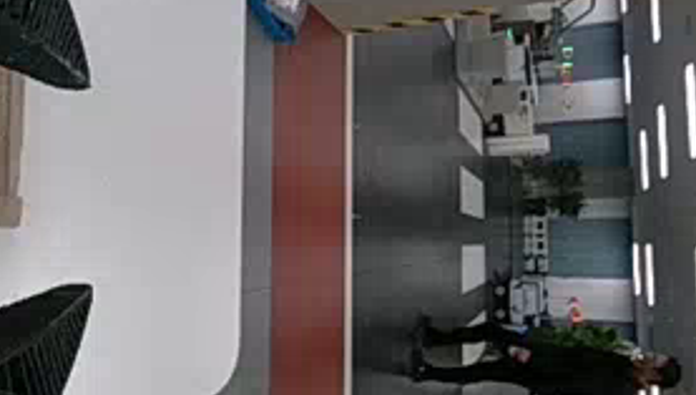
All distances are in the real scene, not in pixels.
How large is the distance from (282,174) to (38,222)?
2032 millimetres

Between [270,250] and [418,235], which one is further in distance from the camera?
[418,235]

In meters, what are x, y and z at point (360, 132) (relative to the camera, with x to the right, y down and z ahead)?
(0.065, -0.395, 3.305)

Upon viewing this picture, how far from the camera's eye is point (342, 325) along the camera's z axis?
9.651 ft

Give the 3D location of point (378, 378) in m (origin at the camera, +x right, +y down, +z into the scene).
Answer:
(0.179, 1.143, 3.517)

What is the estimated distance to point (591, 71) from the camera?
12.911 meters

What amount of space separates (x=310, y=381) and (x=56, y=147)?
2409 millimetres

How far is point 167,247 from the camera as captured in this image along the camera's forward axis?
1.226 ft

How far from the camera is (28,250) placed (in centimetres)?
27.2

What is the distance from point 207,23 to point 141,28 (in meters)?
0.078

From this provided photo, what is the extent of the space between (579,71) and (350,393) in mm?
11889

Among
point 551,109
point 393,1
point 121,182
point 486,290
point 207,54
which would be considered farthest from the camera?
point 551,109

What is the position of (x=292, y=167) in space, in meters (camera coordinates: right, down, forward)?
(-0.250, -0.134, 2.395)

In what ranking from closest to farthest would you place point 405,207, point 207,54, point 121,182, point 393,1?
point 121,182
point 207,54
point 393,1
point 405,207

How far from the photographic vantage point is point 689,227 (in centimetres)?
785.8

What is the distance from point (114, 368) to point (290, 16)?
1.971 m

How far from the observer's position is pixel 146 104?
0.357 meters

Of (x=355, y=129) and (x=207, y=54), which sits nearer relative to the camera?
(x=207, y=54)

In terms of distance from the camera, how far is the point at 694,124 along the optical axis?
751.4 centimetres

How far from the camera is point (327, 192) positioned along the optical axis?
2776 millimetres

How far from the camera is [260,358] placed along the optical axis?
2.088m

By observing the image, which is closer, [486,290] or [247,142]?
[247,142]

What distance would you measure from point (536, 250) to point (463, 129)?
813.8 cm
